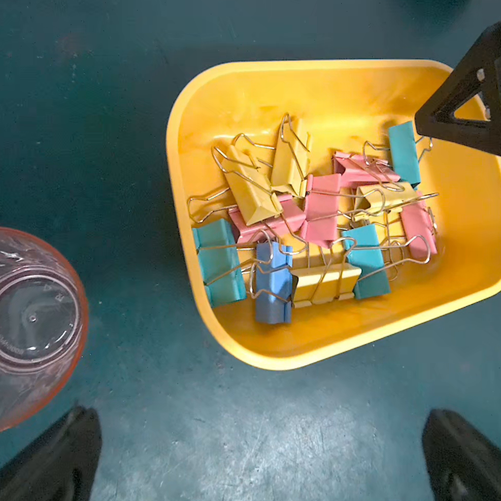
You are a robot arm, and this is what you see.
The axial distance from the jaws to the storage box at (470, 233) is 18.8 cm.
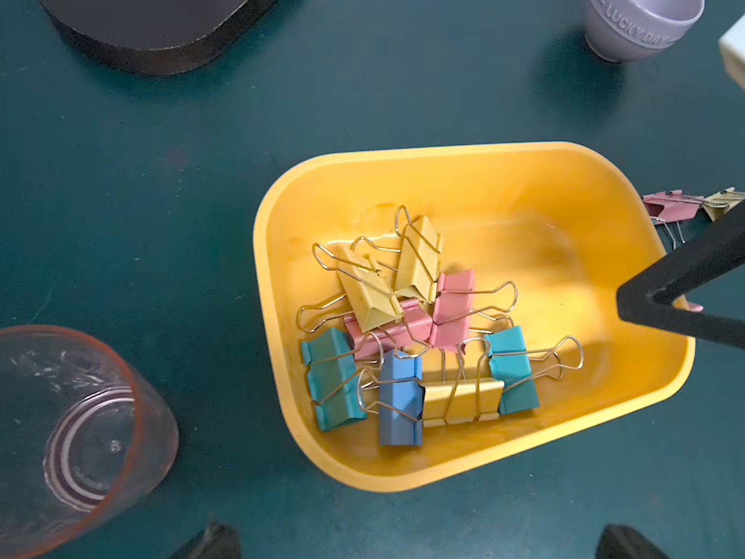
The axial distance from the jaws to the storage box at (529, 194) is 22.7 cm.
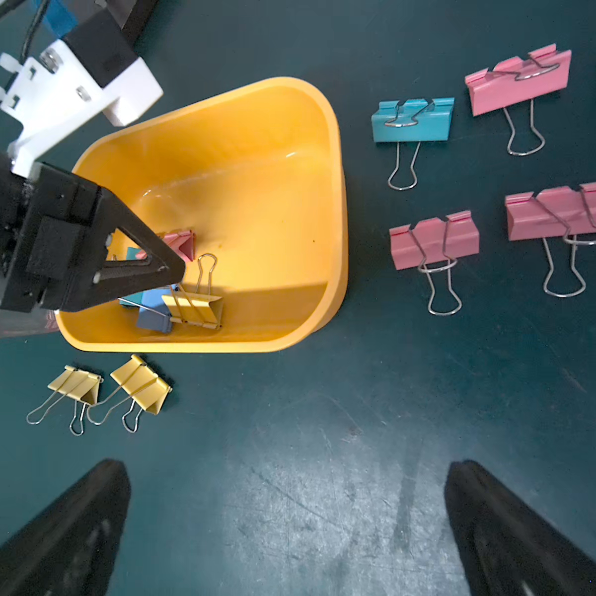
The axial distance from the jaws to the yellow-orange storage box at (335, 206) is 12.7 cm.
